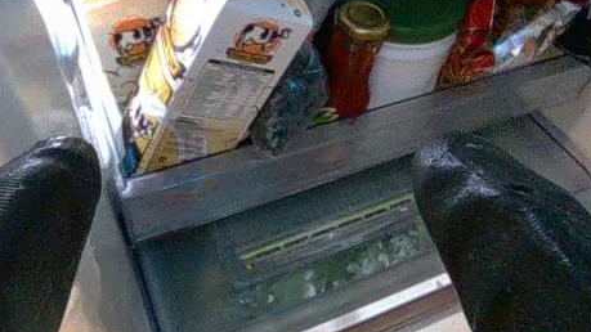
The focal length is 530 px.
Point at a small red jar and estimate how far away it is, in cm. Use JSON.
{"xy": [354, 53], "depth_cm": 39.1}
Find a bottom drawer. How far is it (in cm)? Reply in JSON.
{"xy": [327, 267], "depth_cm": 48.1}
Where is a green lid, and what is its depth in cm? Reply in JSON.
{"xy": [416, 7], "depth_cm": 41.0}
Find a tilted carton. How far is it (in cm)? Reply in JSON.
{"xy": [206, 66], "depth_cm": 33.3}
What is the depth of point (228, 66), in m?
0.338
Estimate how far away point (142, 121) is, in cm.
39.0
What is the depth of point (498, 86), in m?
0.465
